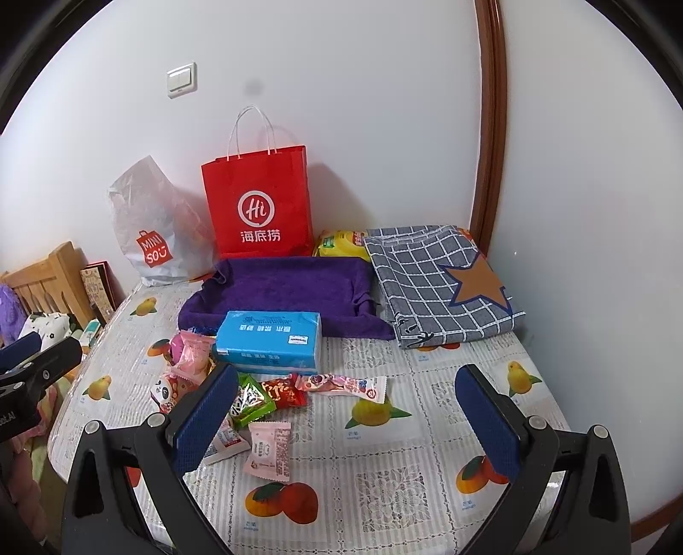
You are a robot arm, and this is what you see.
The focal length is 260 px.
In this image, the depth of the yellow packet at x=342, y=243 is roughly 617 millimeters.
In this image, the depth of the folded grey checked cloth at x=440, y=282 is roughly 522 millimeters.
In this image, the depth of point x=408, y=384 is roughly 354 millimeters.
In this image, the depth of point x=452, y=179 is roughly 634 millimeters.
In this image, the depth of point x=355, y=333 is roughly 427 millimeters.
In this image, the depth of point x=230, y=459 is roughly 252 millimeters.
